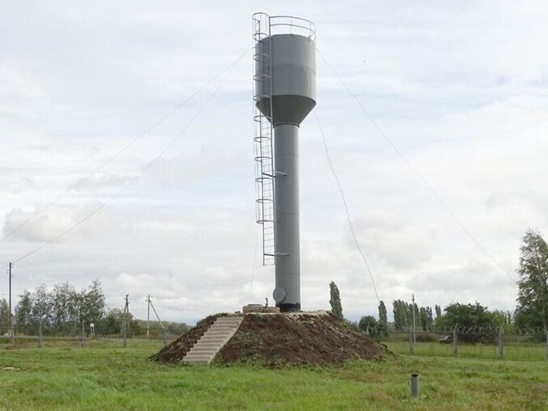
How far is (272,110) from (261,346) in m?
11.3

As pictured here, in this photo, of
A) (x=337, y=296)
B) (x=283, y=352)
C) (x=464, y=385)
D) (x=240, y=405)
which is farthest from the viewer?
(x=337, y=296)

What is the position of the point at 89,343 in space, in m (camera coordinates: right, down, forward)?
(-13.47, 10.05, 55.57)

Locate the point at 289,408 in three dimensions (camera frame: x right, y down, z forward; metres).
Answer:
(0.37, 4.83, 18.22)

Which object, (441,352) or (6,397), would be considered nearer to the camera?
(6,397)

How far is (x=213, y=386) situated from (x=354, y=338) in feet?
44.5

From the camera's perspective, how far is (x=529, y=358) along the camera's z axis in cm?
3748

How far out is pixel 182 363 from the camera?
30.0 m

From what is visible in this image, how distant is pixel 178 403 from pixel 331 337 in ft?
50.2

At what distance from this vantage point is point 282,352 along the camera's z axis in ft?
98.4

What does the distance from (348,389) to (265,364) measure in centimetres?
746

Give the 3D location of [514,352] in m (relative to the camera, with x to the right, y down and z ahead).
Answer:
(12.22, 7.45, 39.23)

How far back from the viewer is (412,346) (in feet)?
140

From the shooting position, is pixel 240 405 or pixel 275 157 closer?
pixel 240 405

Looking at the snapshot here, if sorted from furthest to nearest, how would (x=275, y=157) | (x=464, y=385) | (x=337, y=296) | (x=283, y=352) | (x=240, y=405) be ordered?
(x=337, y=296) > (x=275, y=157) > (x=283, y=352) > (x=464, y=385) > (x=240, y=405)

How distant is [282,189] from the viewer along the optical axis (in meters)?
35.3

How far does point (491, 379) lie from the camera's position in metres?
25.0

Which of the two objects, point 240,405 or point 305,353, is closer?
point 240,405

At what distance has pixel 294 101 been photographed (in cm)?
3548

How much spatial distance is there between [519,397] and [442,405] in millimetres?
2913

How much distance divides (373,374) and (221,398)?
9.01 meters

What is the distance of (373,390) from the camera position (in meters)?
21.4

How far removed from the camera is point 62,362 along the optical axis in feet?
111
